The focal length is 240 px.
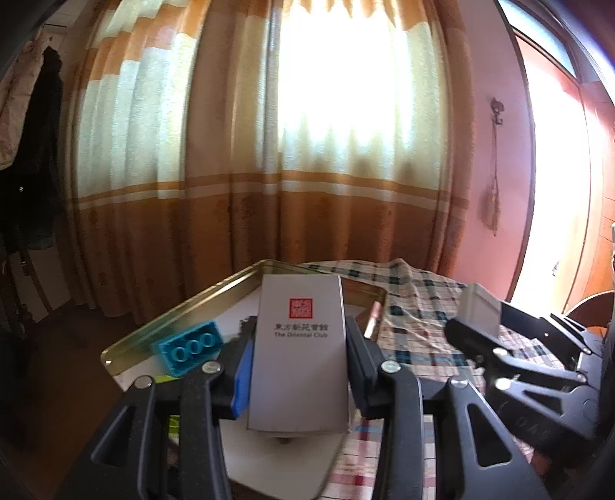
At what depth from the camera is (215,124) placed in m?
0.598

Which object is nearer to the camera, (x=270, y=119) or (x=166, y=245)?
(x=270, y=119)

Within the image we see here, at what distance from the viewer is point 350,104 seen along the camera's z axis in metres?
0.590

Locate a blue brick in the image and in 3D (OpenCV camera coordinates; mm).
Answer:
[190,346], at (-98, 74, 184)

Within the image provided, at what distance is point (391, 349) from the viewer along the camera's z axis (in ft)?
0.849

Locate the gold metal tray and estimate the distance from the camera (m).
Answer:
(185, 312), 0.226 m

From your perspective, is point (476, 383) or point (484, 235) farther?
point (484, 235)

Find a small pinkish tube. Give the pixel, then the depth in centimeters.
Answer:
(373, 317), 23.5 centimeters

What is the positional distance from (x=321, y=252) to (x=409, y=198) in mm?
342

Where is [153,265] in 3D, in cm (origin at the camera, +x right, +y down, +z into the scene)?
(-62.6, 1.1, 86.5)

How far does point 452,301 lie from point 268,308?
382 millimetres

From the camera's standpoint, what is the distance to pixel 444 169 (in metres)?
0.573

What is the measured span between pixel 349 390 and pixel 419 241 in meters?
0.721

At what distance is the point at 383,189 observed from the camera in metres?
0.645

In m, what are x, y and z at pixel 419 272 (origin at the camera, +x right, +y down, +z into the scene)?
(0.252, 0.020, 0.456)

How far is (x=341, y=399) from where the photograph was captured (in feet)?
0.262

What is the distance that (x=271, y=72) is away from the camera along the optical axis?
0.562m

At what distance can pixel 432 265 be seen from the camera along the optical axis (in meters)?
0.671

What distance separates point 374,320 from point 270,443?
0.511 feet

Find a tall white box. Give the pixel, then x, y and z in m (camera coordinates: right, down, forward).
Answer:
(300,354), at (0.000, 0.038, 0.092)

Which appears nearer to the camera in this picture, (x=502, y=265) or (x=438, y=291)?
(x=438, y=291)
